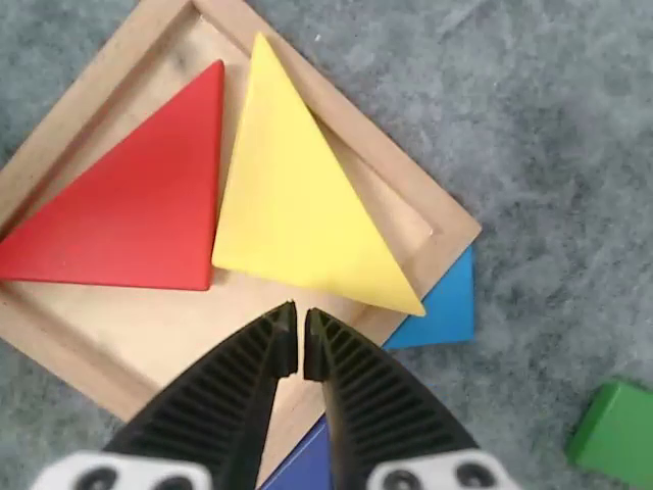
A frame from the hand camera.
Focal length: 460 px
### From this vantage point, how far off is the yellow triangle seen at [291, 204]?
14.3 centimeters

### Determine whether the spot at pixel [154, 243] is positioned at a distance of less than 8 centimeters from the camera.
no

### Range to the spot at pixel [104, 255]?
13.6 centimeters

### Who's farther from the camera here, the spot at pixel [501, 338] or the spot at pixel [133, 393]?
the spot at pixel [501, 338]

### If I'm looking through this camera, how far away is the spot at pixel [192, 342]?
15.2 centimeters

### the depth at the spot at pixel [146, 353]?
15.1 centimeters

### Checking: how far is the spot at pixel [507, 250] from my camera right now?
16.4 centimeters

